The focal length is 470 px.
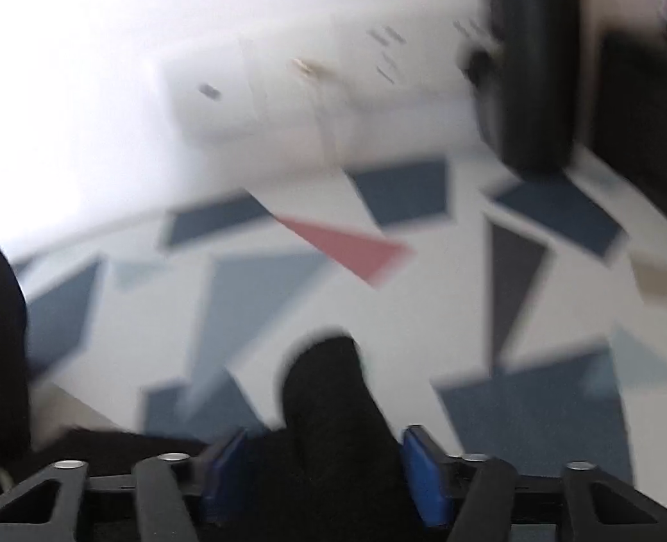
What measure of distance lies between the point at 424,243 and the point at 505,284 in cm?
7.6

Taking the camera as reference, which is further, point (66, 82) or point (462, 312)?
point (66, 82)

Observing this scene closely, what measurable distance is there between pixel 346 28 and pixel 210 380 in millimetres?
339

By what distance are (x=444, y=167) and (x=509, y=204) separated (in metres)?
0.09

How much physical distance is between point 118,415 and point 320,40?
36.8cm

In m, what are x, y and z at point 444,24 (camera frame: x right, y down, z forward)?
(0.111, -0.249, 0.431)

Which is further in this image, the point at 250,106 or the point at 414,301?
the point at 250,106

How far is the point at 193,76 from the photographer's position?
16.62 inches

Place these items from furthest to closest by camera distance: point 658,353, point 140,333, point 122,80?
point 122,80 > point 140,333 > point 658,353

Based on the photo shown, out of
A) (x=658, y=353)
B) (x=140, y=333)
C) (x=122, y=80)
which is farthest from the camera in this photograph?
(x=122, y=80)

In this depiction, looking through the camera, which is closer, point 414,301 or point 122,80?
point 414,301

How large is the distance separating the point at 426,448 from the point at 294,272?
10.96 inches

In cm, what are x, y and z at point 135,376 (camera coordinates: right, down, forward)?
(-14.0, 7.2, 31.4)

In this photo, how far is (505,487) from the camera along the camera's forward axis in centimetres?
7.9

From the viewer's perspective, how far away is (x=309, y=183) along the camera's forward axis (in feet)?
1.60

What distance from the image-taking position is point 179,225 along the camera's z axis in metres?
0.46

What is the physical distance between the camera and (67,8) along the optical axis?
35.6 centimetres

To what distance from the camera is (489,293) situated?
327 mm

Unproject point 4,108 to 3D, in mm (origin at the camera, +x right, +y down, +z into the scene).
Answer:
(-334, -178, 391)

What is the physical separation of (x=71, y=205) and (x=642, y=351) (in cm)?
54.0

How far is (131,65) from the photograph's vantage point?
1.325ft

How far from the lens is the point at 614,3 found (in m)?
0.41

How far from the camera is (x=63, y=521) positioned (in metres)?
0.06
